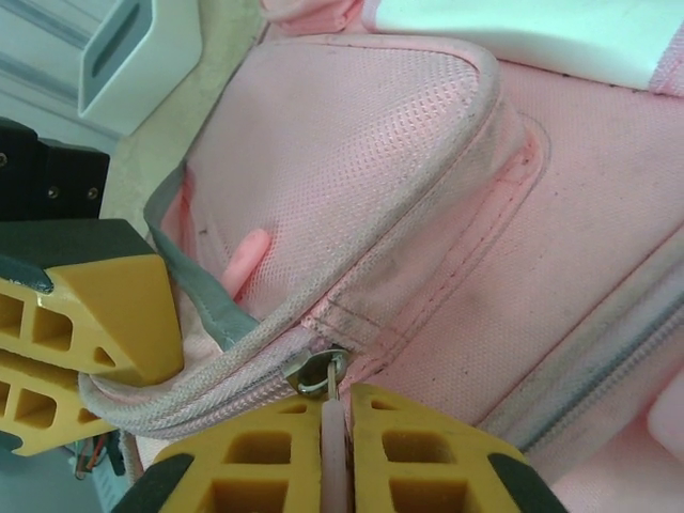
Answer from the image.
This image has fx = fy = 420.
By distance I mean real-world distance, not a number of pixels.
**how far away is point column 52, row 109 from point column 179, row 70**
approx 22.1 cm

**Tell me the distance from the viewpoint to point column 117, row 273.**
11.6 cm from the camera.

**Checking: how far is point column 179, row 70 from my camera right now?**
About 47.9 cm from the camera.

